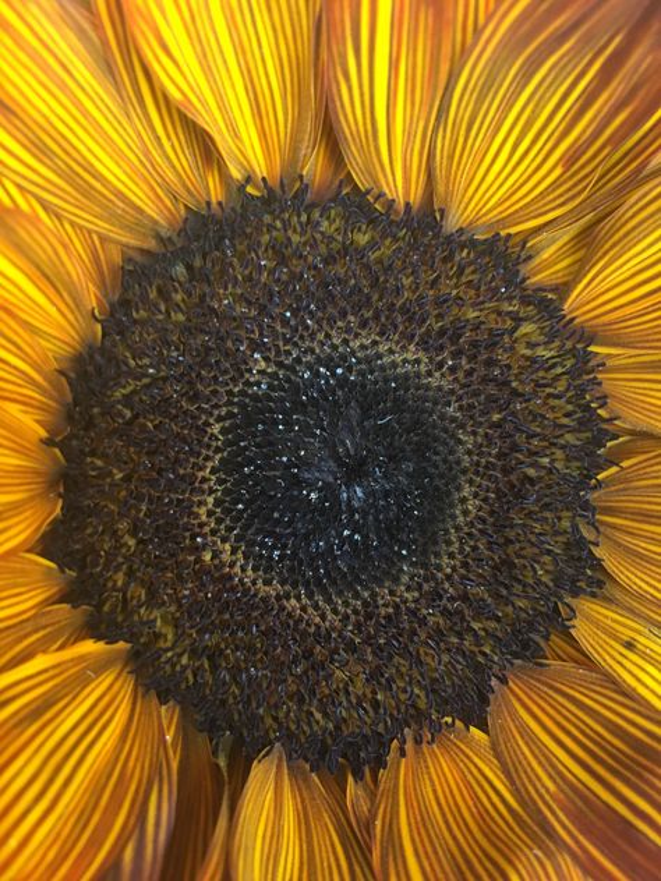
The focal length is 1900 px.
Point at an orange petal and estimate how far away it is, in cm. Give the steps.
Pixel: (456, 817)
Opposite edges: (380, 779), (579, 876)
Apparent size = sqrt((579 - 380)^2 + (876 - 779)^2) = 221 px
Physical size: about 3.4 cm
Distance = focal length * physical size / apparent size = 1900 * 3.4 / 221 = 29.2 cm
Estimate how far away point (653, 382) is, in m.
0.301
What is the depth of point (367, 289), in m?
0.276
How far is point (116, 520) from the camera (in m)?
0.271
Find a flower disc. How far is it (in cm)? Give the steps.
Pixel: (329, 473)
Opposite edges: (254, 753), (384, 213)
Apparent size = sqrt((384 - 254)^2 + (753 - 213)^2) = 555 px
Physical size: about 8.0 cm
Distance = focal length * physical size / apparent size = 1900 * 8.0 / 555 = 27.4 cm
